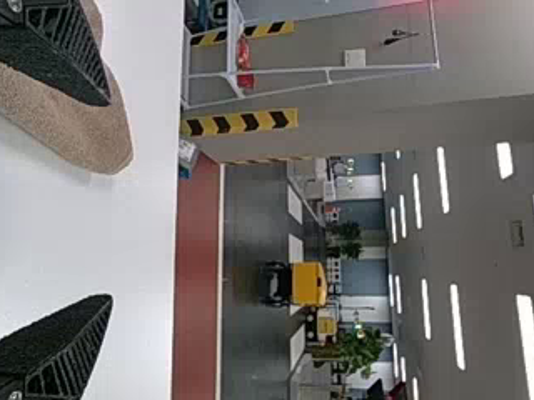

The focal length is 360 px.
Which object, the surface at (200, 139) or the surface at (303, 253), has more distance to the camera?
surface at (303, 253)

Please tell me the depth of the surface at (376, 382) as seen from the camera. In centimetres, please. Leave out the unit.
615

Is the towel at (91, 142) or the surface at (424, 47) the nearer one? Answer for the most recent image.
towel at (91, 142)

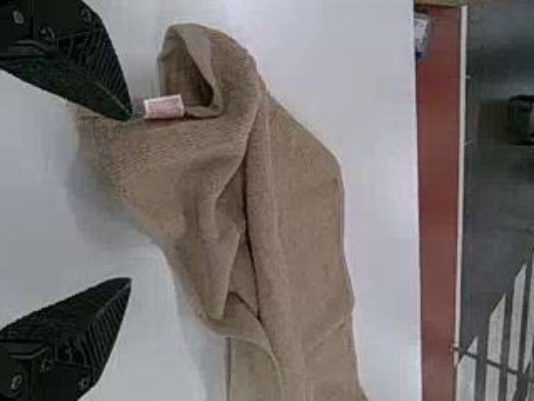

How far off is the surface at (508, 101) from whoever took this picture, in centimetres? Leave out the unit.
351

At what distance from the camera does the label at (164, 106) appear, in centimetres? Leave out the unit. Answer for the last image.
26

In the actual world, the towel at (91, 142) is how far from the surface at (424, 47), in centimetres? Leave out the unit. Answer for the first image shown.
224

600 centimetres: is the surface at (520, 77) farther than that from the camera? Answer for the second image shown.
No.

